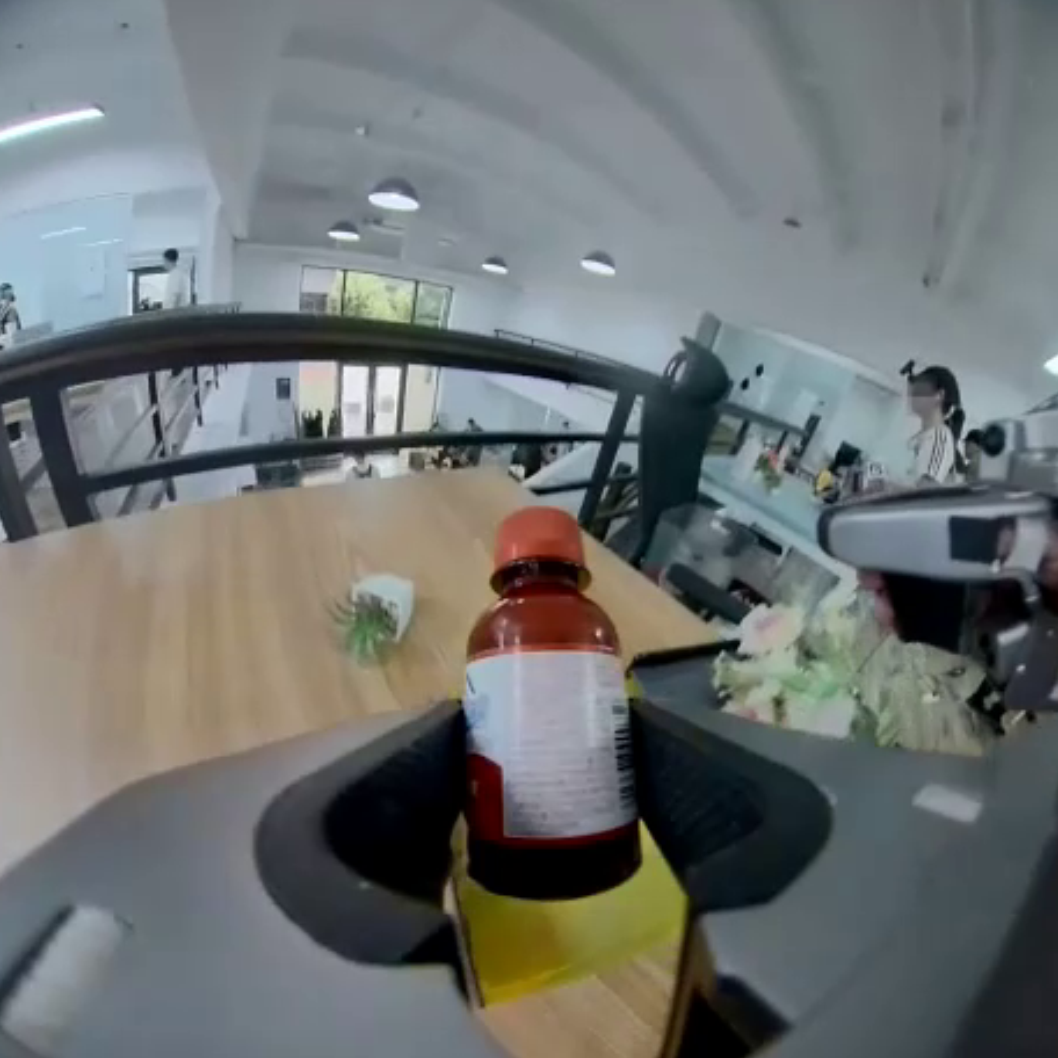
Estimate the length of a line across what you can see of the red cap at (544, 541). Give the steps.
Actual size ≈ 2.6 cm
Edges: (494, 543), (580, 540)
Size in pixels = √((580 - 494)² + (543 - 540)²) = 86 px
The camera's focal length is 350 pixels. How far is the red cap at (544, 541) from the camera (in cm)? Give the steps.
Distance from the camera = focal length × actual size / size in pixels = 350 × 2.6 / 86 = 10.6 cm
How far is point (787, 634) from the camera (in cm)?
23.4
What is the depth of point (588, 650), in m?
0.087
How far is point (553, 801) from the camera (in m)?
0.072
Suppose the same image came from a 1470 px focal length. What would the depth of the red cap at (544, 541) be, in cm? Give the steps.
Distance from the camera = focal length × actual size / size in pixels = 1470 × 2.6 / 86 = 44.4 cm
